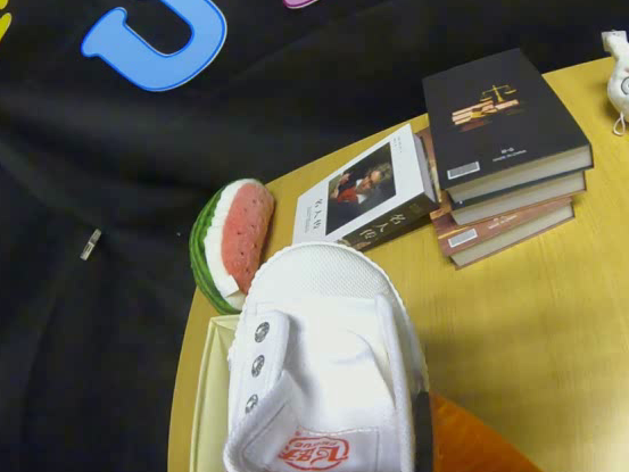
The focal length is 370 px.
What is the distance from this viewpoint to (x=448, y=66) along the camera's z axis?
66.7 centimetres

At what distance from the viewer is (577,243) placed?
1.137ft

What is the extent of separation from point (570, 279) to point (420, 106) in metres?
0.58

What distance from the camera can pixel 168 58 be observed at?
71.0cm

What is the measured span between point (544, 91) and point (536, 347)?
346 mm

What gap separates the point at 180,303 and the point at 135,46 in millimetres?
889

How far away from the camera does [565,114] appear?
317 millimetres

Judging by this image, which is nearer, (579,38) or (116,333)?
(579,38)

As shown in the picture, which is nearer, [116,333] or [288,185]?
[288,185]

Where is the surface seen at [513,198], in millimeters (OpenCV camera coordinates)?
(214, -49, 363)

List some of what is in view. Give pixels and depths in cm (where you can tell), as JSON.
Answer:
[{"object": "white shoe", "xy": [325, 370]}, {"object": "box", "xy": [209, 392], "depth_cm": 36.2}]

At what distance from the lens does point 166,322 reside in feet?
3.73

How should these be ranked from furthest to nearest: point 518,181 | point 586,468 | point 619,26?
point 619,26
point 518,181
point 586,468

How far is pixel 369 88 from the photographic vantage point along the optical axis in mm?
741

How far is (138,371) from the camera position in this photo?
39.98 inches

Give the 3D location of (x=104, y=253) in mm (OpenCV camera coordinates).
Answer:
(-705, 55, 1094)

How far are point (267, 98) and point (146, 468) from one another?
1.25 metres

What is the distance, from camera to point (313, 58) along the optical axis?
697 mm
